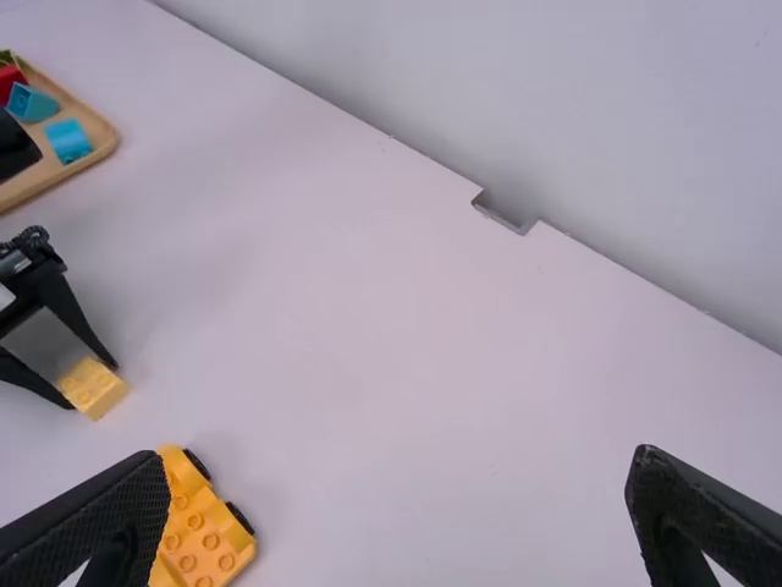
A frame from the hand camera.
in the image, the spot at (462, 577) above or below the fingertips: below
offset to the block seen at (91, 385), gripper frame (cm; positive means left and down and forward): +22.0, +13.3, +21.0
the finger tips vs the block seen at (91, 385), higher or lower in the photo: lower
